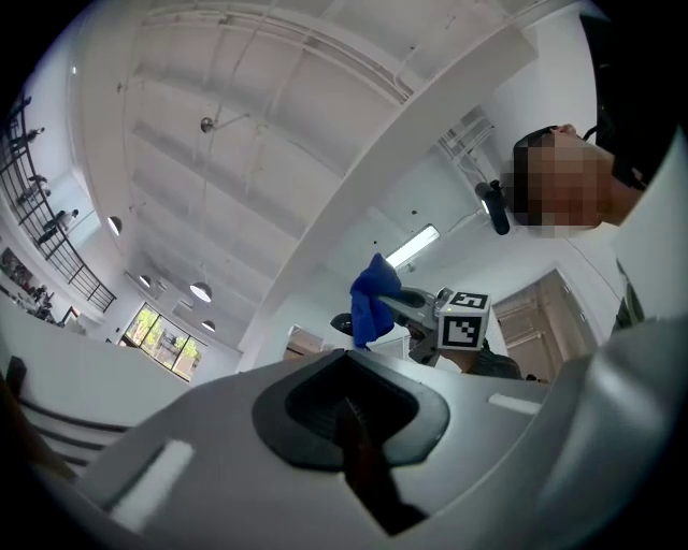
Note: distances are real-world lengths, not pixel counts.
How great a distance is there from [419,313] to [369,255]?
3.037 metres

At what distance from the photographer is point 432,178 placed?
1998 mm

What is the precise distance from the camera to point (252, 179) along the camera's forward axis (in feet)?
7.538

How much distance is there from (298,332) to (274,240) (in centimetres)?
185.0

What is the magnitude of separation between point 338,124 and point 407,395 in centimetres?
256.7

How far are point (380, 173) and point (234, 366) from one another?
606.7 centimetres

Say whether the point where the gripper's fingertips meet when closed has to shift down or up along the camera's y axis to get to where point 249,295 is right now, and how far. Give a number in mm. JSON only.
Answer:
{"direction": "down", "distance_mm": 559}

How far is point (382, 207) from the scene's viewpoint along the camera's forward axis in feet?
8.109

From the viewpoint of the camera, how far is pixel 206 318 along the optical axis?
4.717m

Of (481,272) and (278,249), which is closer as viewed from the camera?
(481,272)

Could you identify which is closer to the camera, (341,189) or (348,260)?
(341,189)

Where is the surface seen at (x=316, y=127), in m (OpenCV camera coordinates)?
(-0.374, -1.958, 1.722)

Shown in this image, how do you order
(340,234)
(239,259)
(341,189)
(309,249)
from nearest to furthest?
1. (341,189)
2. (340,234)
3. (309,249)
4. (239,259)

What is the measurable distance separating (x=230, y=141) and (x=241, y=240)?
1.876 m

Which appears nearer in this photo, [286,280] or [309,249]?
[309,249]

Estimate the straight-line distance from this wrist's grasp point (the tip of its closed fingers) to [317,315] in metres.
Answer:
3.237

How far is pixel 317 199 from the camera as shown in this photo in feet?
8.095

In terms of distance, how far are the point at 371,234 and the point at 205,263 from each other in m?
4.080

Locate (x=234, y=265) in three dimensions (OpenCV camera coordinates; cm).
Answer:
(-255.8, -17.3, 337.1)

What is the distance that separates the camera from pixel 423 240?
1876 millimetres

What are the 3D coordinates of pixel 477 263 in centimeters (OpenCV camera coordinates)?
(218.8, -15.7, 223.0)

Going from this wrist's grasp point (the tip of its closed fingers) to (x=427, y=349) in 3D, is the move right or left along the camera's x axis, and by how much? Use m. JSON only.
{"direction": "right", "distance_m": 0.127}

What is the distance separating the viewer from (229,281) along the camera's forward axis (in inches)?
146.53

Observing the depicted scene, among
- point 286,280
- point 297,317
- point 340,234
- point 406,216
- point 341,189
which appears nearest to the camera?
point 341,189

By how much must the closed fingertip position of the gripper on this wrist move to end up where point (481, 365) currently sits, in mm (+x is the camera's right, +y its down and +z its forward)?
(220, 102, 92)

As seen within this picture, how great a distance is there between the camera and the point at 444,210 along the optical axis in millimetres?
2284

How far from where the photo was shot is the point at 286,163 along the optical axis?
82.71 inches
